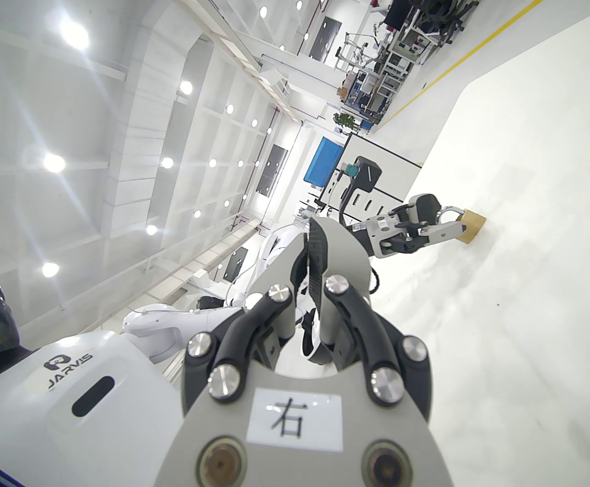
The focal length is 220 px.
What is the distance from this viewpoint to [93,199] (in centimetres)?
281.1

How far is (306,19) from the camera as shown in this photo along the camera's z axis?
546.1 centimetres

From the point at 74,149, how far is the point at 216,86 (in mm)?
2645

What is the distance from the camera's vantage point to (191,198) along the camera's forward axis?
4.656 m

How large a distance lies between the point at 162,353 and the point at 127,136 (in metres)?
3.458

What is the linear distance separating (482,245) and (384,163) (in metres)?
2.056

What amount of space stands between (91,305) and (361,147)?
4.719m

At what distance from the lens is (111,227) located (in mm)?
3174

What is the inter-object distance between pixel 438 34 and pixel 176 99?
4.342m

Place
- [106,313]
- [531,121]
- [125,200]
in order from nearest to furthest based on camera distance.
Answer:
[531,121], [125,200], [106,313]

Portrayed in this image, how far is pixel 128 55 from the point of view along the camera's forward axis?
2.371m

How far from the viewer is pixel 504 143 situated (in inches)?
12.68

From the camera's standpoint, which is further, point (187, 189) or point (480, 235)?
point (187, 189)

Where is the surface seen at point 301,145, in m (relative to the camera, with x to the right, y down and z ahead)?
(0.074, -2.471, 6.179)

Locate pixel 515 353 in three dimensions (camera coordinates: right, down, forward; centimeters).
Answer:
(21.1, 11.9, 19.8)

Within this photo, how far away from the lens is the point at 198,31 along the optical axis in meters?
2.921

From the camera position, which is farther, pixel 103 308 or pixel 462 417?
pixel 103 308

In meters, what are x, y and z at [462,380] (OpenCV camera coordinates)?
(0.189, 0.174, 0.241)

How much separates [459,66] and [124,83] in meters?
4.145

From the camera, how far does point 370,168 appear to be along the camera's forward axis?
0.965ft

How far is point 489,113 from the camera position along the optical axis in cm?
38.8

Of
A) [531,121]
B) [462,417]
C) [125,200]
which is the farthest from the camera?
[125,200]

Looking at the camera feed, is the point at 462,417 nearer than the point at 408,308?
Yes
